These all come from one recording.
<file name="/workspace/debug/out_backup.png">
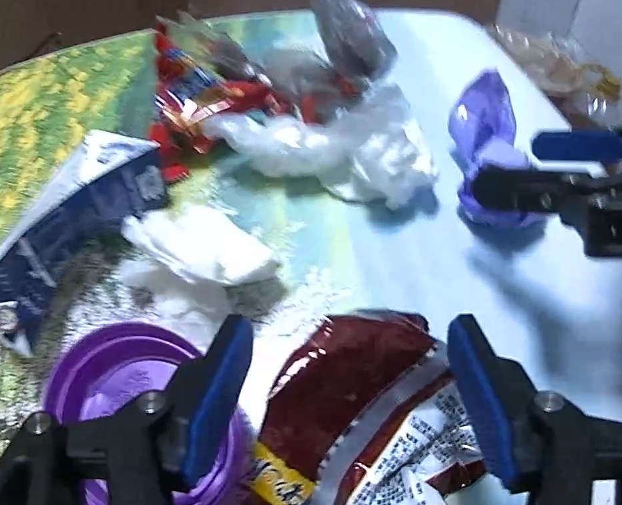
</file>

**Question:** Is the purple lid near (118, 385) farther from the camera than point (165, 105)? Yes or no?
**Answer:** No

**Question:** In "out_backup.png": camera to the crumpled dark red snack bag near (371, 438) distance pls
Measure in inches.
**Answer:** Roughly 5.2 inches.

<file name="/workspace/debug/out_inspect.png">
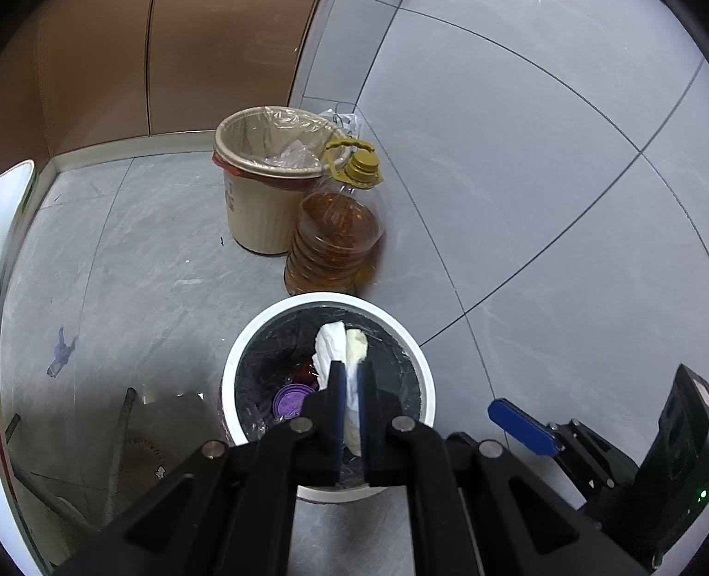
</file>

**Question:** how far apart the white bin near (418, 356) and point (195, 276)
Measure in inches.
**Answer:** My estimate is 19.9 inches.

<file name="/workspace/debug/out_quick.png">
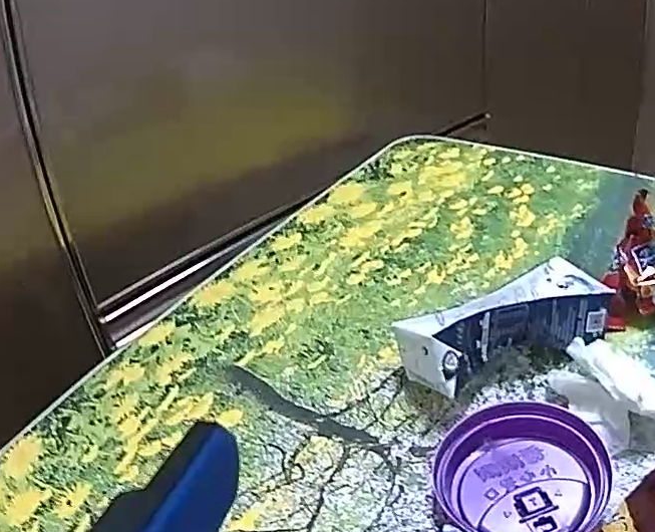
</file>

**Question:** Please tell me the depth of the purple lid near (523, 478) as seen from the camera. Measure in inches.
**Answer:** Around 11.0 inches.

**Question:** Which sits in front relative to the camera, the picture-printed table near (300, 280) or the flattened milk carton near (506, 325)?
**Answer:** The flattened milk carton sits closer.

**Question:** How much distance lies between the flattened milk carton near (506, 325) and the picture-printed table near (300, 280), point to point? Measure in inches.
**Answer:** It's about 7.1 inches.

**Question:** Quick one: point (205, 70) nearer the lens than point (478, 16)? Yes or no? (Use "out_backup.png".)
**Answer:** Yes

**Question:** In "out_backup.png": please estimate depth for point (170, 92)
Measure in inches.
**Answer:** 8.6 inches or so.

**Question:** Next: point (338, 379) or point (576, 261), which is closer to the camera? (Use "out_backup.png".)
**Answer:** Pretty sure it's point (338, 379).

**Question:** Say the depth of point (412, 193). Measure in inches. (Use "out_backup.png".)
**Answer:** Its depth is about 8.1 inches.

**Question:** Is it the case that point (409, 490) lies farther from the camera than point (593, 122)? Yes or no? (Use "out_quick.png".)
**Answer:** No

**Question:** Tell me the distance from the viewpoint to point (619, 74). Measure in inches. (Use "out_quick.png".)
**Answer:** About 42.0 inches.

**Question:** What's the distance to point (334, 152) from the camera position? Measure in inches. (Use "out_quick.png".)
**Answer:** Approximately 25.2 inches.

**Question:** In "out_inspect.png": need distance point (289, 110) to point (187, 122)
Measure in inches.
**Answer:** About 15.9 inches.

